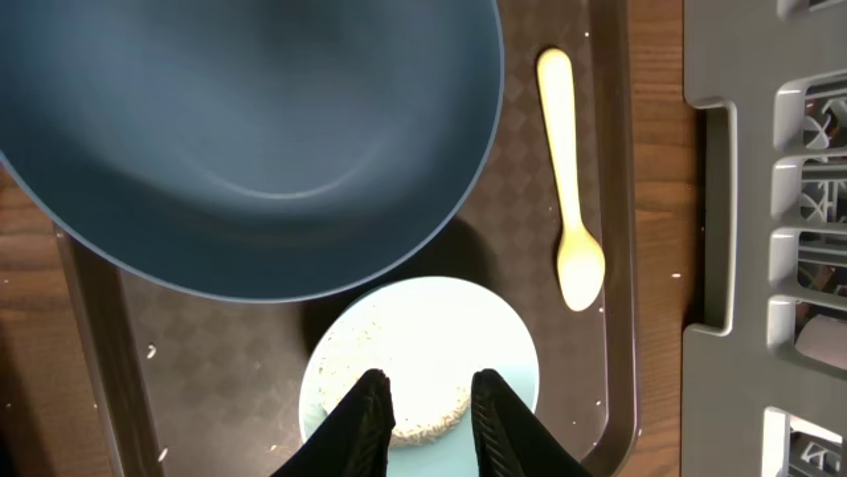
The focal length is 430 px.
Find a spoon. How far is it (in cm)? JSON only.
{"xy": [580, 263], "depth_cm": 27.0}
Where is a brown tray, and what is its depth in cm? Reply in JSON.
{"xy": [201, 402], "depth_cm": 22.5}
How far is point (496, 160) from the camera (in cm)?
25.5
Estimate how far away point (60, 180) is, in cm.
16.3
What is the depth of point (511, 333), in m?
0.223
